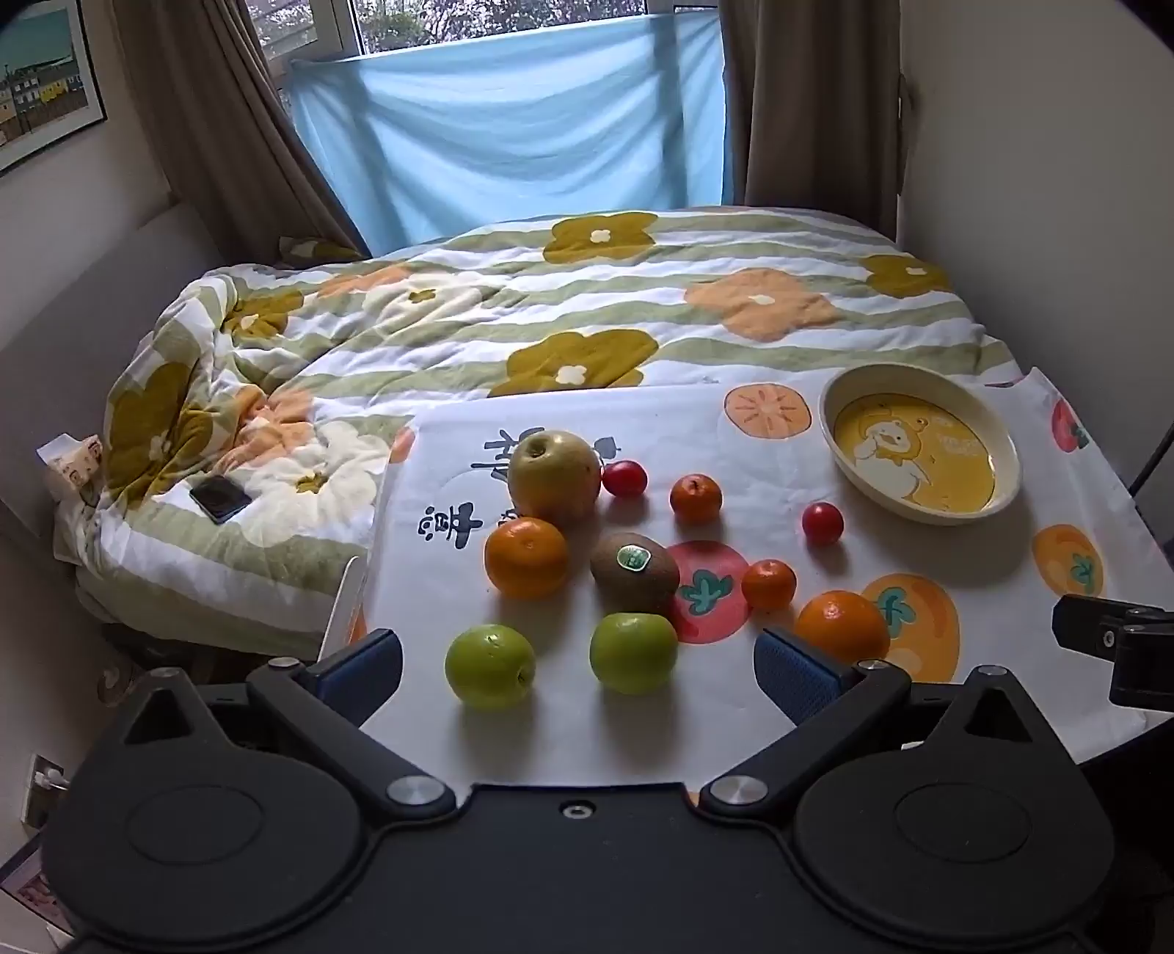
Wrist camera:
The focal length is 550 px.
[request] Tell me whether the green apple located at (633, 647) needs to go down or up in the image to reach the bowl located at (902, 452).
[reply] up
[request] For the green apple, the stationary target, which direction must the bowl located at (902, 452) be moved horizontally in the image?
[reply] left
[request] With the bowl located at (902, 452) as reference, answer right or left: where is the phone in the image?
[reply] left
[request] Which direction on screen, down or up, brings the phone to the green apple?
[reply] down
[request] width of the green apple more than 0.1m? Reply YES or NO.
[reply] NO
